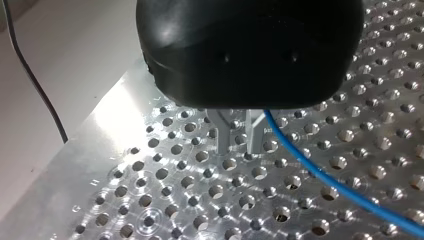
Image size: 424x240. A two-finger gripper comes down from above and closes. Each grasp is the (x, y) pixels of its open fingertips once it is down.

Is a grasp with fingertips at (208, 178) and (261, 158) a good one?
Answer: No

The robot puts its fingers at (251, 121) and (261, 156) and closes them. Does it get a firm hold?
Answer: No

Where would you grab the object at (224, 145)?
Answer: [[206, 147], [247, 141]]

